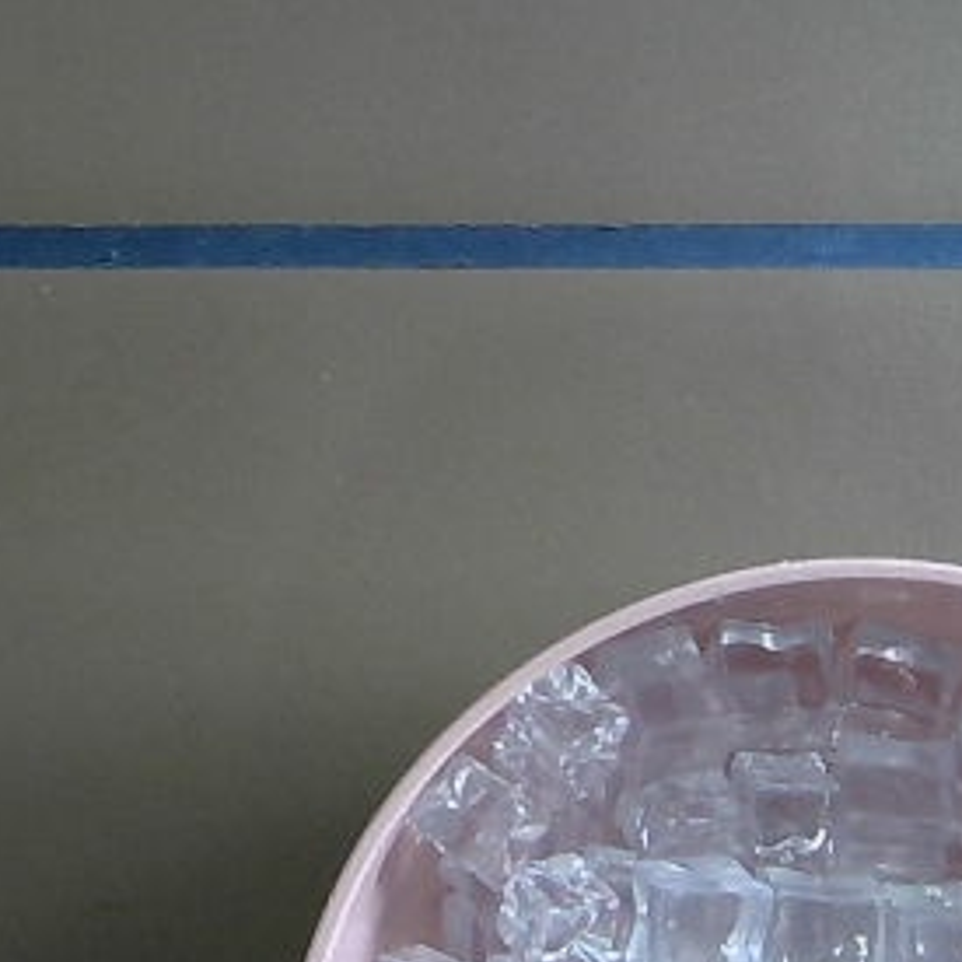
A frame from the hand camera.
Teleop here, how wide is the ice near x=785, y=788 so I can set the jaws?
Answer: ~1.8 cm
